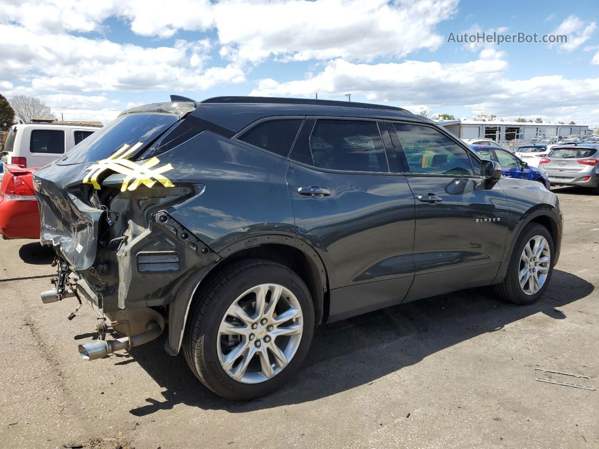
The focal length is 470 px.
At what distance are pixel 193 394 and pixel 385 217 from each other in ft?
5.97

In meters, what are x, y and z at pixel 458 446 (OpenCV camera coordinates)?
(0.88, 1.23, 2.59)

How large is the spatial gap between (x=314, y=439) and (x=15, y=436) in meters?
1.68

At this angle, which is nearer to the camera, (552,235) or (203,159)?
(203,159)

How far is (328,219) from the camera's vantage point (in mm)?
3170

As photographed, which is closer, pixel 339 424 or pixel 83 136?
pixel 339 424

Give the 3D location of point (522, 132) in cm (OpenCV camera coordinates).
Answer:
(1826, -753, 3834)

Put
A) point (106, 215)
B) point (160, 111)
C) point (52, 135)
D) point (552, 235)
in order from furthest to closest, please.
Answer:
point (52, 135) > point (552, 235) > point (160, 111) > point (106, 215)

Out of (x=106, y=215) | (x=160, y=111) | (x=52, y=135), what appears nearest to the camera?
(x=106, y=215)

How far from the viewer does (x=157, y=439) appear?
2617mm

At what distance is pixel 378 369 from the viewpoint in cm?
346

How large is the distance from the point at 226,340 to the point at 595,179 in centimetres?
1573

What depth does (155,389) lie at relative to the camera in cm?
316

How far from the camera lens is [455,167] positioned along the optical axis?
4.13m

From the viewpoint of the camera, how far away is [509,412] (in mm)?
2912

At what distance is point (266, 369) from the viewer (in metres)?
3.04

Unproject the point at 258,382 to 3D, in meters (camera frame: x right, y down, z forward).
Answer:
(-0.26, 1.02, 3.01)

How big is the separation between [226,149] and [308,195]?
0.62 meters

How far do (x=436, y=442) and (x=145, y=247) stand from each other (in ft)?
6.41

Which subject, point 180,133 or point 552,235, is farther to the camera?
point 552,235

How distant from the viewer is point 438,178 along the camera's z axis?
3910 millimetres

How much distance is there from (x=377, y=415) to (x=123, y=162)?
2163mm

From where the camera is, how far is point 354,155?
349 cm
